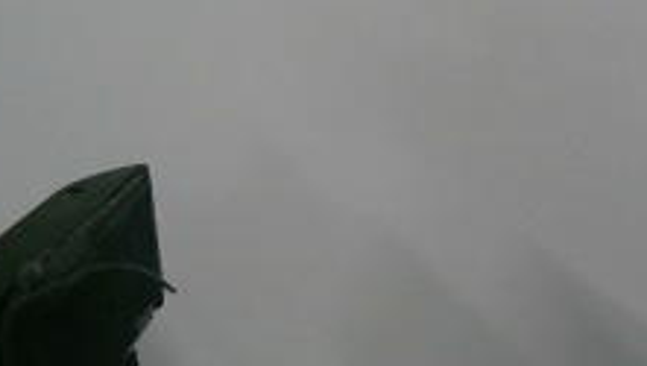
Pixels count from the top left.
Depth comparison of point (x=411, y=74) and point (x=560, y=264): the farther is point (x=411, y=74).
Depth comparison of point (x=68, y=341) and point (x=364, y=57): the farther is point (x=364, y=57).
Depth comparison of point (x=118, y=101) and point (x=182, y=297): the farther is point (x=118, y=101).
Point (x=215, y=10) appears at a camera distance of 0.183 m.
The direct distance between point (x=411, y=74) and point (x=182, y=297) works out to 0.077 m.
